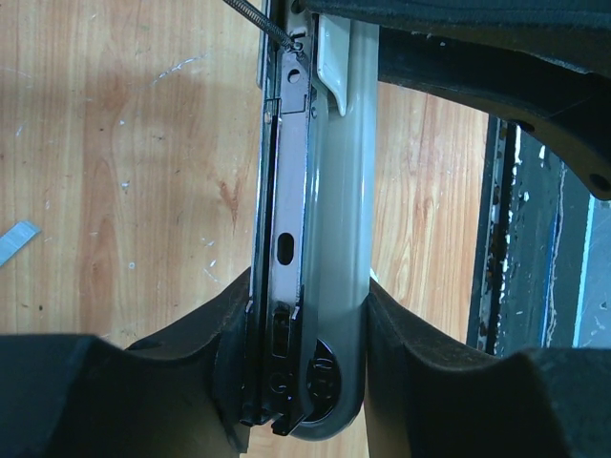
The depth of the surface at (116, 213) is 17.9 cm.
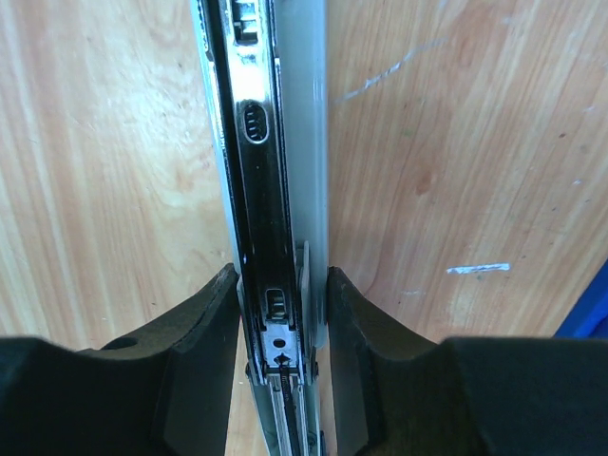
The depth of the surface at (291, 374) is 11.9 cm.
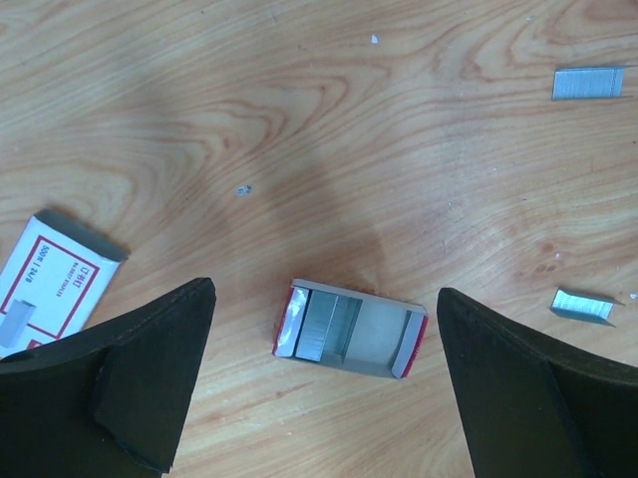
The depth of the surface at (289, 78) is 16.1 cm.
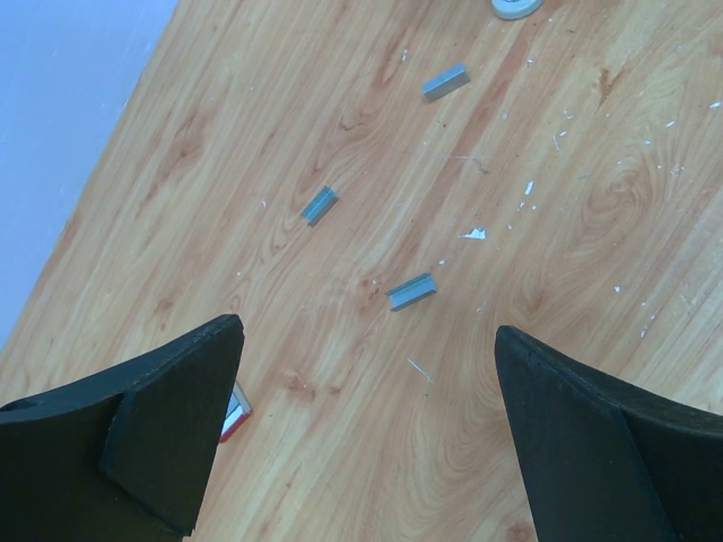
The depth of the surface at (134, 474) is 8.4 cm.
